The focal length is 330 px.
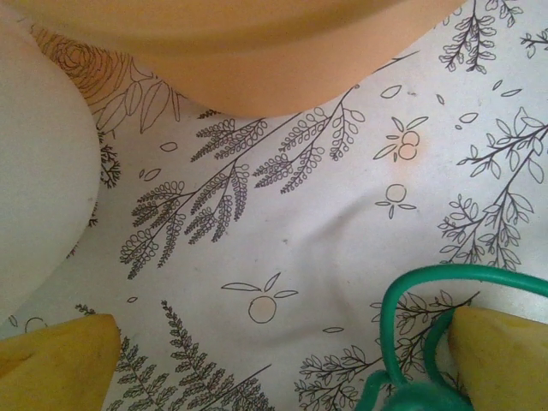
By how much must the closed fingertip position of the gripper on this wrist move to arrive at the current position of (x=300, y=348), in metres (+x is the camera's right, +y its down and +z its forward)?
(0.005, 0.007, 0.003)

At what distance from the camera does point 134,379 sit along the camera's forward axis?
101mm

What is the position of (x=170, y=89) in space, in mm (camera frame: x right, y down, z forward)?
(-34, -38, 107)

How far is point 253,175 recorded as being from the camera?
10.2 centimetres

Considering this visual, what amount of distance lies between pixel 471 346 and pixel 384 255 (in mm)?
31

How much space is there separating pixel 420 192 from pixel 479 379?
0.163 feet

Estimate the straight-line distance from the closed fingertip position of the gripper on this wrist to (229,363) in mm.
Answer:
21

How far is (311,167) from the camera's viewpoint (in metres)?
0.100

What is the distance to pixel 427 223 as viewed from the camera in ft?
0.314

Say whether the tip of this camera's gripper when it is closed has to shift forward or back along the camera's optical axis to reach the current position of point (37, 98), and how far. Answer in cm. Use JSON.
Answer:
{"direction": "back", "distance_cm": 2.0}

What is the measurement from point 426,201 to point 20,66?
0.348ft

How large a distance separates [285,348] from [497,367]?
5.3 cm

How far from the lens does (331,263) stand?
9.8cm

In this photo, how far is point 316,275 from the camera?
0.098 metres

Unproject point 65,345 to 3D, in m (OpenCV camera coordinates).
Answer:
(-0.047, 0.031, 0.074)

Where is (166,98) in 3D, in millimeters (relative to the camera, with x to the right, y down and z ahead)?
(-35, -35, 107)

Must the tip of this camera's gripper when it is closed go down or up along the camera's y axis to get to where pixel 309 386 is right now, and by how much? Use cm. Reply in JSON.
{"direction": "down", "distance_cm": 1.8}

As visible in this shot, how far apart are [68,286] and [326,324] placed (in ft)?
0.267

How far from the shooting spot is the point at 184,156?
104 millimetres

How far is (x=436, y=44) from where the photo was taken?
9.9 centimetres

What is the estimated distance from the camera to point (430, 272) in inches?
3.67
